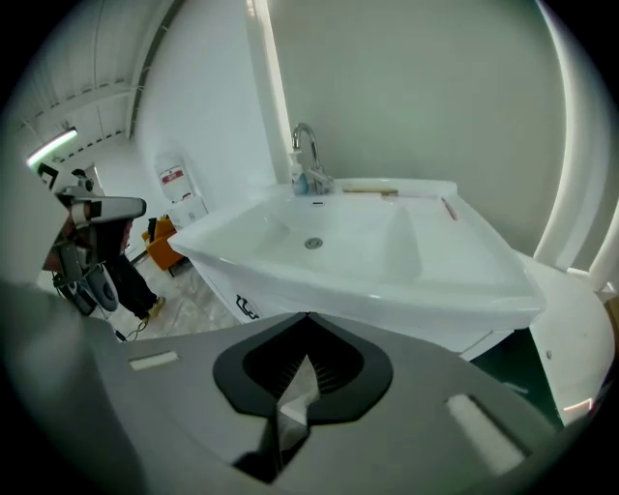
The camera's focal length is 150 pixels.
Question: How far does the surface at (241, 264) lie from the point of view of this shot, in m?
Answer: 0.256

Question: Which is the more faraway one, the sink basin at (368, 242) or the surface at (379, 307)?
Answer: sink basin at (368, 242)

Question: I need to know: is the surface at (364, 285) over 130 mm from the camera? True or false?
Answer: true

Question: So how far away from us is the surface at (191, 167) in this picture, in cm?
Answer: 96.6

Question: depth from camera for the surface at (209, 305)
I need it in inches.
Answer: 42.2

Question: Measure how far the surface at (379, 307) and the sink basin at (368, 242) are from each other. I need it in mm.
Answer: 339

